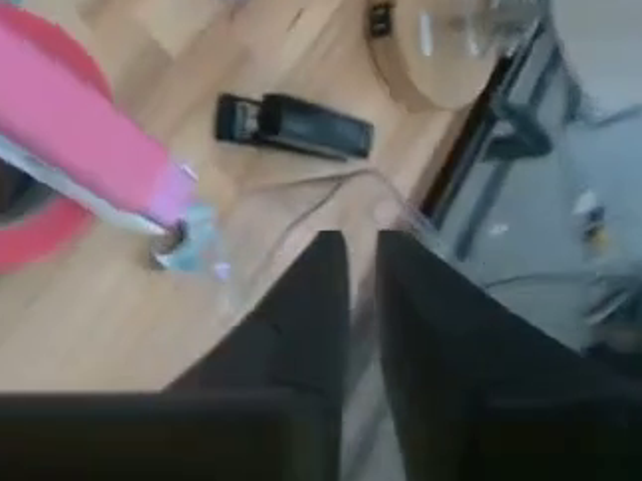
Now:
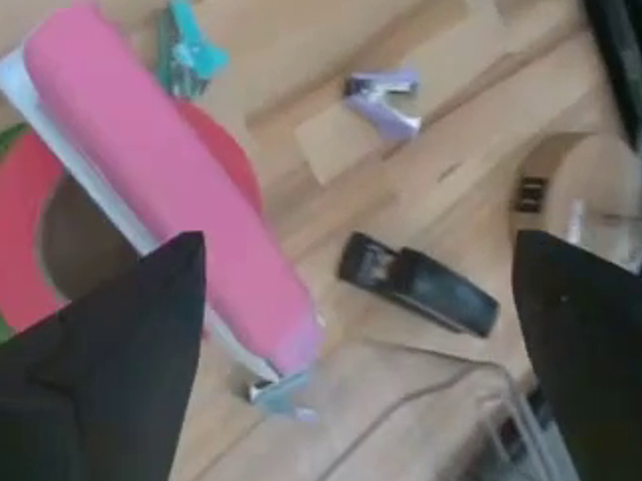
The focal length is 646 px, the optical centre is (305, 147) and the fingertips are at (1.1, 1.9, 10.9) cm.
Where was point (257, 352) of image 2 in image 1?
[130, 209]
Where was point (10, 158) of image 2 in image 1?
out of view
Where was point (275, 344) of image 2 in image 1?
[146, 198]
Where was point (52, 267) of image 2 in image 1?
out of view
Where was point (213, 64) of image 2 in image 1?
out of view
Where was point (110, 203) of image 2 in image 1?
out of view
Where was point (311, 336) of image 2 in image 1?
[182, 184]
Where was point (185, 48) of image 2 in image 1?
out of view
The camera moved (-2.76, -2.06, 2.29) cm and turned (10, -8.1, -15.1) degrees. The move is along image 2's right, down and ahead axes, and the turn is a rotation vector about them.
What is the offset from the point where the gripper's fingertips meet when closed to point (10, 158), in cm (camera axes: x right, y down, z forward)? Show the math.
Same point in image 1: out of view, so can't triangulate
Depth ≈ 25.0 cm
Right of the camera = (x - centre x) · depth / focal length = (10 - 305) · 25.0 / 646 = -11.4 cm
Down from the camera = (y - centre y) · depth / focal length = (158 - 147) · 25.0 / 646 = 0.4 cm
Offset = (right, down, depth) - fingertips = (-11.4, 0.4, 25.0) - (1.1, 1.9, 10.9) = (-12.5, -1.5, 14.1) cm
Is that point where the fingertips would close? no
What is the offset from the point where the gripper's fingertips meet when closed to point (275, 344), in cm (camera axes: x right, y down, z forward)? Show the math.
Same point in image 1: (146, 198)
Lens distortion: small
Corrected for the turn = (146, 198) rotated by (-10, 8.1, 15.1) degrees = (214, 278)
Shift in y = 278 - 344 = -66 px
Pixels from centre = 278 - 147 = 131 px
Depth = (focal length · move down - pixels from centre · move ahead) / shift = (646 · (-2.06) - 131 · 2.29) / (-66) = (-1330.76 - 299.99) / (-66) = -1630.75 / (-66) = 24.7 cm
Right of the camera = (x - centre x) · depth / focal length = (275 - 305) · 24.7 / 646 = -1.1 cm
Down from the camera = (y - centre y) · depth / focal length = (344 - 147) · 24.7 / 646 = 7.5 cm
Offset = (right, down, depth) - fingertips = (-1.1, 7.5, 24.7) - (1.1, 1.9, 10.9) = (-2.2, 5.6, 13.8) cm
Is that point where the fingertips would close? no
